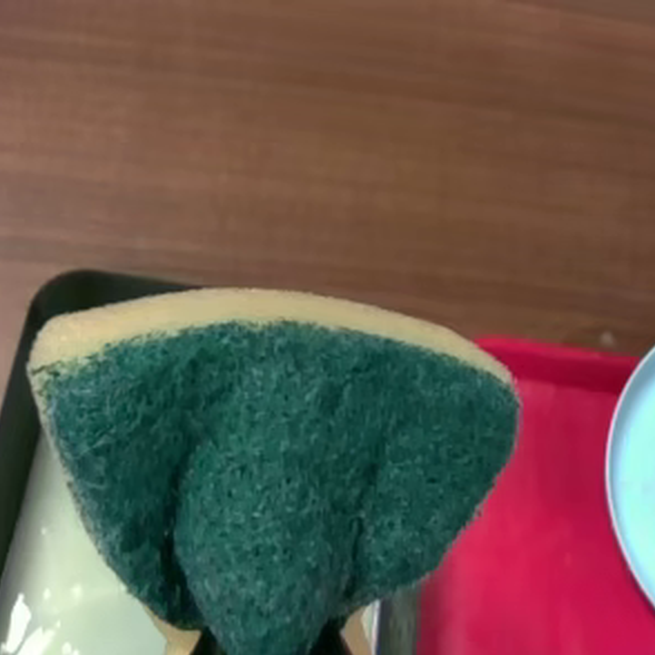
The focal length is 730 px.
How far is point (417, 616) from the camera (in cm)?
30.3
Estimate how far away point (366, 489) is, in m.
0.08
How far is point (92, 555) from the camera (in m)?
0.33
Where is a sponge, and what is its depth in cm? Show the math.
Location: (281, 424)
Opposite edges: (119, 575), (368, 308)
Apparent size = √((368 − 119)² + (575 − 308)²) = 365 px
Physical size ≈ 4.1 cm
Depth = focal length × physical size / apparent size = 730 × 4.1 / 365 = 8.2 cm
